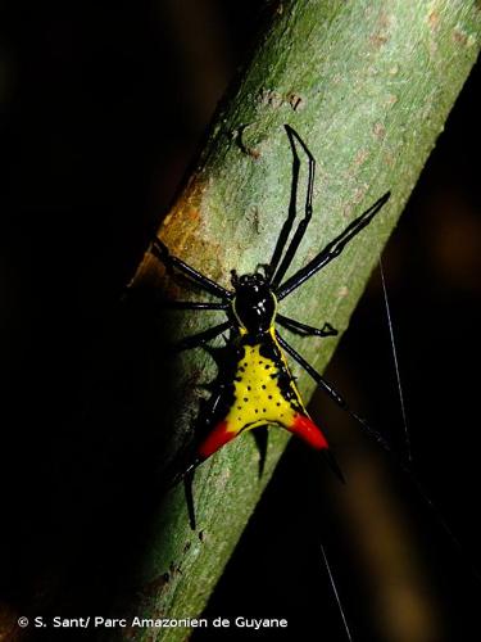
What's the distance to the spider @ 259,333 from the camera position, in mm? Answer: 70 mm
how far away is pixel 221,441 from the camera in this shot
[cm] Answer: 6.4 cm
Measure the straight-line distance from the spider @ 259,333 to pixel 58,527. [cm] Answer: 2.0 cm
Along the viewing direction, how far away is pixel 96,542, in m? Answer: 0.062 m
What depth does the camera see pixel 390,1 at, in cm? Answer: 6.1 cm
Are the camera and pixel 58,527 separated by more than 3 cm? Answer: yes
